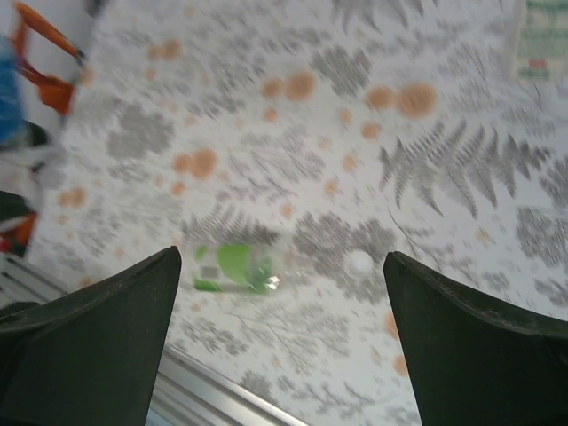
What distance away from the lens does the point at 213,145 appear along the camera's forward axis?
0.498 meters

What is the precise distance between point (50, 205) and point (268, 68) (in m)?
0.495

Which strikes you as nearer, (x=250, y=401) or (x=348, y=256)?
(x=348, y=256)

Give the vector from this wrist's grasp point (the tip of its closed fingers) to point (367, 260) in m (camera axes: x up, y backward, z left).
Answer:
(-0.033, -0.226, -0.090)

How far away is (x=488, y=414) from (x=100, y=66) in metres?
0.770

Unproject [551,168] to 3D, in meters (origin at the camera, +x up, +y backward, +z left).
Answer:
(0.040, -0.315, -0.243)

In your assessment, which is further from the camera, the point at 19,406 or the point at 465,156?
the point at 465,156

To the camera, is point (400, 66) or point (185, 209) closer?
point (400, 66)

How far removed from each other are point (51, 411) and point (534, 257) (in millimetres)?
362

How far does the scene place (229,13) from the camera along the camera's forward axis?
20.71 inches

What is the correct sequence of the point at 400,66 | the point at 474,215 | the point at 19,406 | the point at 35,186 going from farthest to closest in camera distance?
the point at 35,186, the point at 400,66, the point at 474,215, the point at 19,406

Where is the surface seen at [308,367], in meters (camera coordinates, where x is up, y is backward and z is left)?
(-0.173, -0.386, -0.025)

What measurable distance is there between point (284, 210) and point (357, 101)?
0.156 meters

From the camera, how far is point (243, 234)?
17.77 inches

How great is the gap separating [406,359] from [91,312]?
101 millimetres

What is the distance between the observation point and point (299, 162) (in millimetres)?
432

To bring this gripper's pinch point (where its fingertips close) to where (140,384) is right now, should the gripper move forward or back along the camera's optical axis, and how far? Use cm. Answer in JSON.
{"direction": "back", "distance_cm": 4.1}

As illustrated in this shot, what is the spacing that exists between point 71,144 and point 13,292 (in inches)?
12.04

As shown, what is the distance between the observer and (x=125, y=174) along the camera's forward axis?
1.880 feet

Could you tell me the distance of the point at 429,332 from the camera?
0.102 metres

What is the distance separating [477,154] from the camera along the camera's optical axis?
1.130 feet

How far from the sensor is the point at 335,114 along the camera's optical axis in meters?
0.421

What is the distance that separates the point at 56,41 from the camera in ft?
2.251

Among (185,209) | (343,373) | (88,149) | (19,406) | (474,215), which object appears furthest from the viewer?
(88,149)

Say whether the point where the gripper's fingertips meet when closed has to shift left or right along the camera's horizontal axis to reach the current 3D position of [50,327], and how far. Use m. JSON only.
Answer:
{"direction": "left", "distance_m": 0.044}

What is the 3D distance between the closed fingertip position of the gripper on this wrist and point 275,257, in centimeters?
27.6

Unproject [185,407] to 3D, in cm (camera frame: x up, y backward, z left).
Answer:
(-25.5, -45.0, 13.1)
